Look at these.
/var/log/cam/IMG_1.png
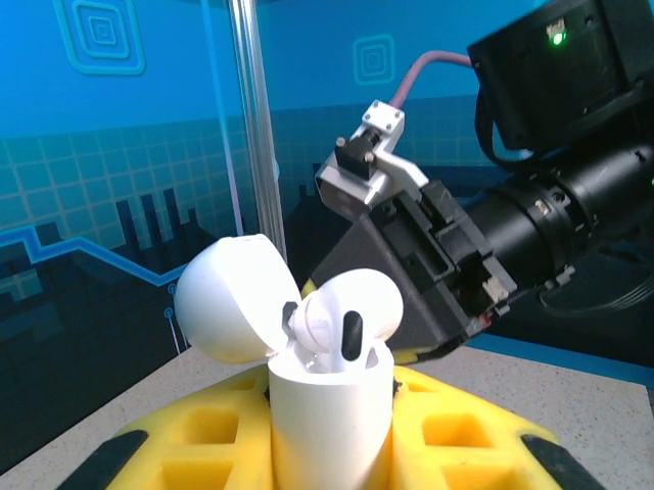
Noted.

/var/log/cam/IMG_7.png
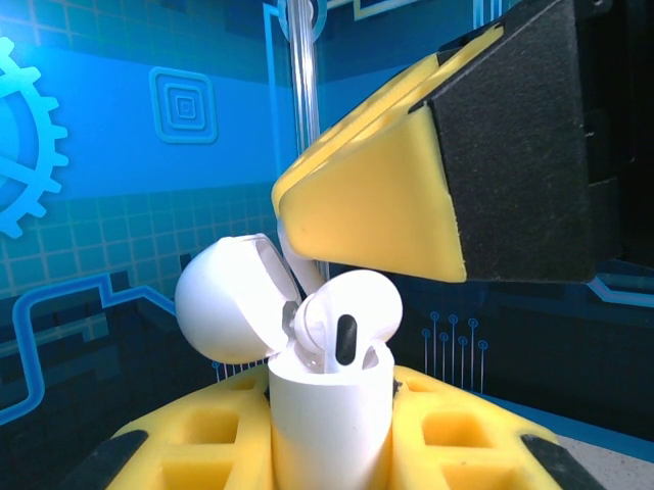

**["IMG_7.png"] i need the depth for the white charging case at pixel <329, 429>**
65 mm

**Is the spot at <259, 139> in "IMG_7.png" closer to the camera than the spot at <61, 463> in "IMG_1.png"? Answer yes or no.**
no

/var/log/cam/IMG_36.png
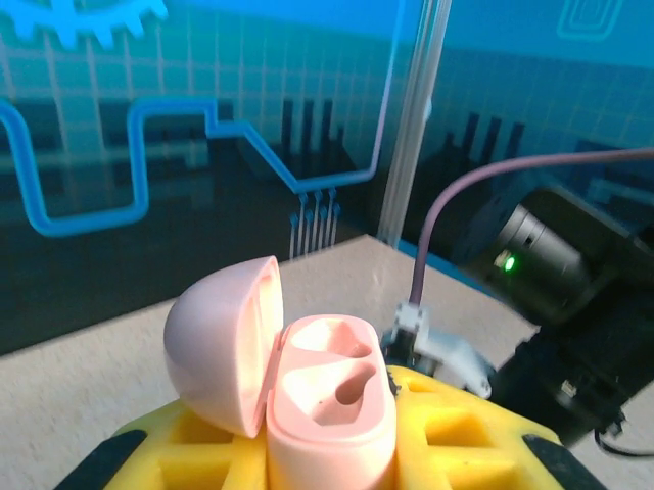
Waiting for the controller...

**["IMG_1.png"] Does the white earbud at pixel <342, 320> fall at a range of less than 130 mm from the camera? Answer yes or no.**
yes

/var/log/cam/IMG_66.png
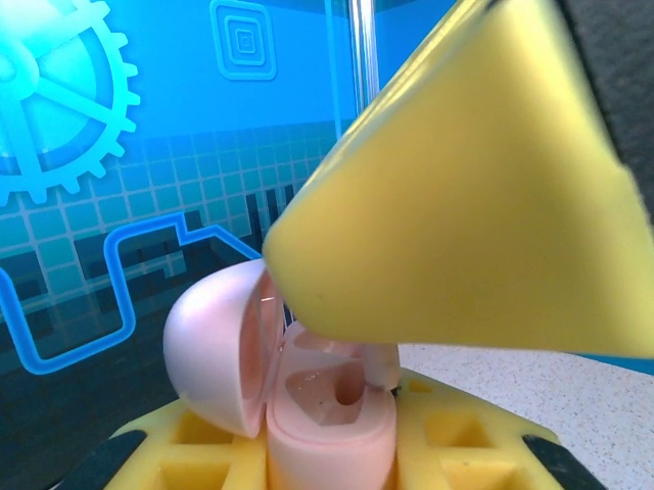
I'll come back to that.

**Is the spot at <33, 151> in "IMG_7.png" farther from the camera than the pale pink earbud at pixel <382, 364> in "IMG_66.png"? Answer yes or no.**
yes

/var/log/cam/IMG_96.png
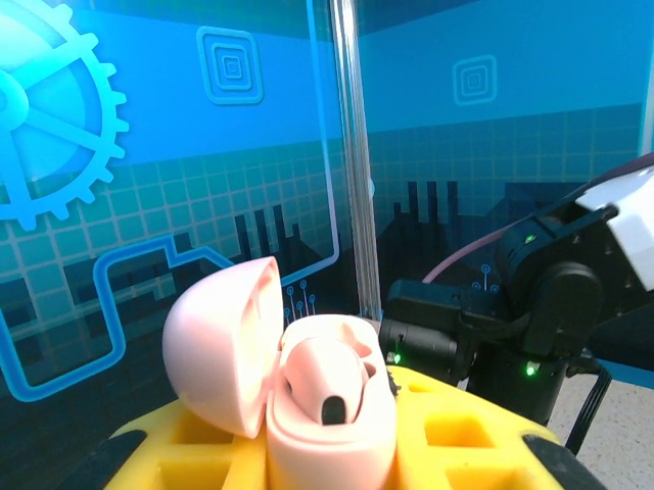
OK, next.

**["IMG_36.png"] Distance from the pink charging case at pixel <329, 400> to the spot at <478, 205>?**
782 mm

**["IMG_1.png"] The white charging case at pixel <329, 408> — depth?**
57 mm

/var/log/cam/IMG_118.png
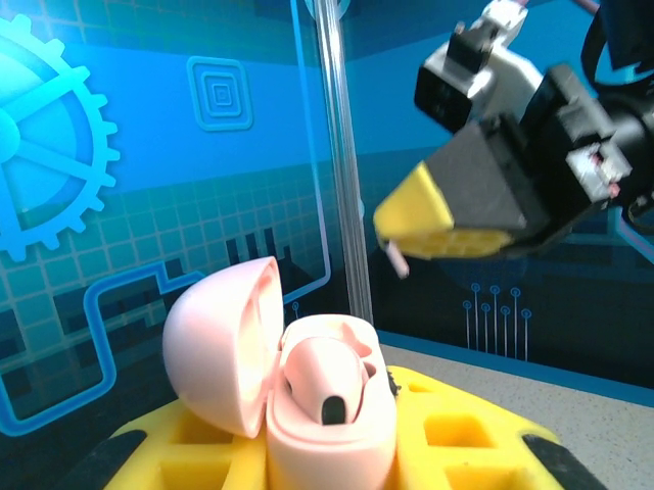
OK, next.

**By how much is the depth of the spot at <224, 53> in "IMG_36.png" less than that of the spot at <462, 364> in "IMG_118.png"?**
223 mm

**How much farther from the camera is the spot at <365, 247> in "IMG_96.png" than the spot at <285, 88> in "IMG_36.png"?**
306 mm

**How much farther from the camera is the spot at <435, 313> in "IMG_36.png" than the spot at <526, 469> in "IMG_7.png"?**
604 mm

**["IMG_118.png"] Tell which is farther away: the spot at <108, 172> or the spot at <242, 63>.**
the spot at <242, 63>

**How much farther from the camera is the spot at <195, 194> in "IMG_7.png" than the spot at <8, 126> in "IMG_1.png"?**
194 mm

